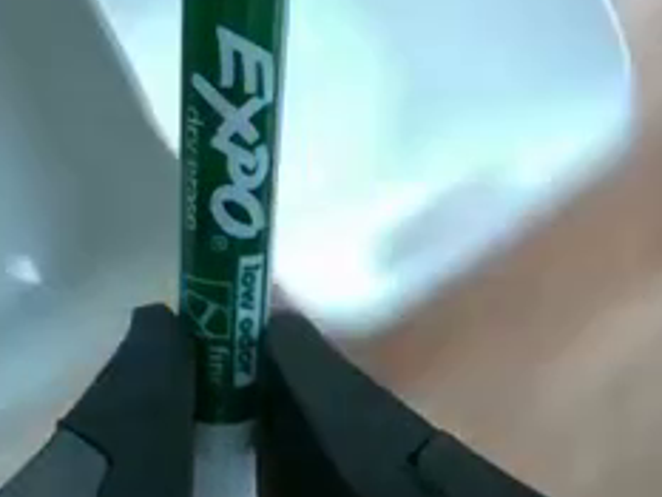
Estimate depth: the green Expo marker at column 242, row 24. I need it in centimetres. 8.3 cm.
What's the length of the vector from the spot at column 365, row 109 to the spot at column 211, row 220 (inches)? 9.1 in.
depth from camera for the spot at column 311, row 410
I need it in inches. 3.2 in.
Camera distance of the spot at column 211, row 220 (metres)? 0.090 m.
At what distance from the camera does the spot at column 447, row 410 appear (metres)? 0.338 m.
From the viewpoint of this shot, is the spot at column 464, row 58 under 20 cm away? No.
